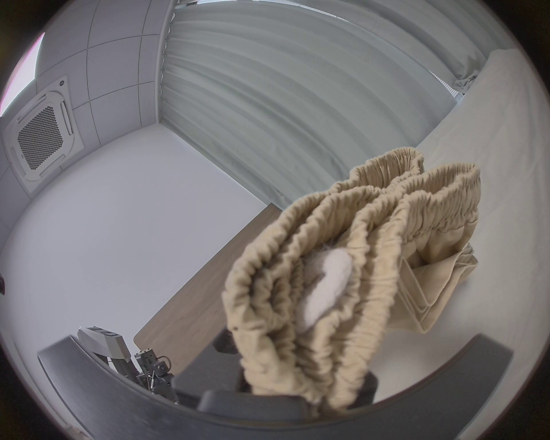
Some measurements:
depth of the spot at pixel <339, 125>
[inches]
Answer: about 29.8 in
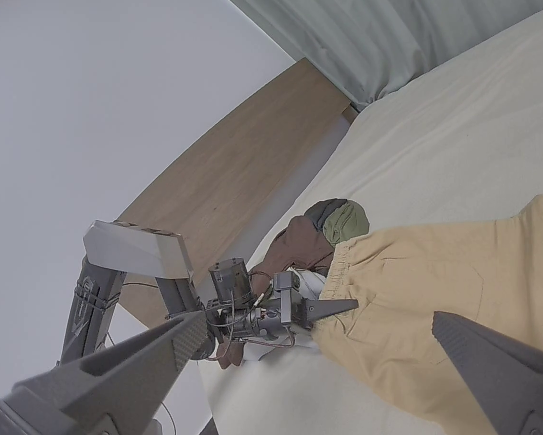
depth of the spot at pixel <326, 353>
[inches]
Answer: about 12.6 in
